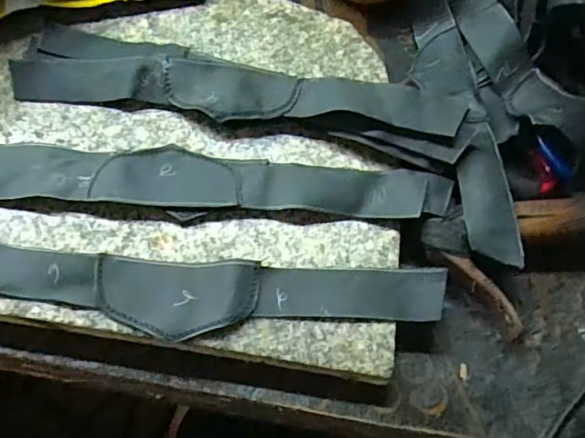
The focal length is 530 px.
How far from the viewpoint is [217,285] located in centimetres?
29.2

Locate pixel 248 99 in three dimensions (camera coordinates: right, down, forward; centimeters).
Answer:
(-2.9, -7.7, 34.1)

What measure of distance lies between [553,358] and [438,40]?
238 millimetres

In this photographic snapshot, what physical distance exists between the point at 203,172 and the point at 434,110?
0.148m

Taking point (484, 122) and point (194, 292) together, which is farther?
point (484, 122)

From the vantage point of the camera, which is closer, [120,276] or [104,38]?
[120,276]

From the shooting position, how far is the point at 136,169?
322 mm

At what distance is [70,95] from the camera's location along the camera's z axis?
0.349 m

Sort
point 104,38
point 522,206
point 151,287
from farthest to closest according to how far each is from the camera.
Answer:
point 104,38
point 522,206
point 151,287

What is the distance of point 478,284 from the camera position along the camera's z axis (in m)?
0.303

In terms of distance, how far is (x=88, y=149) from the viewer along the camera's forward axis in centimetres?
33.3

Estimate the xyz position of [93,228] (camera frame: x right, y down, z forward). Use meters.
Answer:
(-0.118, 0.005, 0.309)

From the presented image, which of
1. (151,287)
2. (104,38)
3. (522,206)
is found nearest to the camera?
(151,287)

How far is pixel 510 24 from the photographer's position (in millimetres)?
364

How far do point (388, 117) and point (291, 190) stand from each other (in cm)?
7.5

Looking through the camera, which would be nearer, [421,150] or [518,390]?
[518,390]

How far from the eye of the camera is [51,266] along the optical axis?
291 millimetres

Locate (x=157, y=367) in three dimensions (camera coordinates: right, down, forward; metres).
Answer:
(-0.076, 0.084, 0.296)

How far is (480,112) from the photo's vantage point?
360 millimetres

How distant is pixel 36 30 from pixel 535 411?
40.3 centimetres

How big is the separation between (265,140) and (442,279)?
0.459 ft

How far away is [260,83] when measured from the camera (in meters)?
0.347

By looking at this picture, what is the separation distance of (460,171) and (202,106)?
166 millimetres
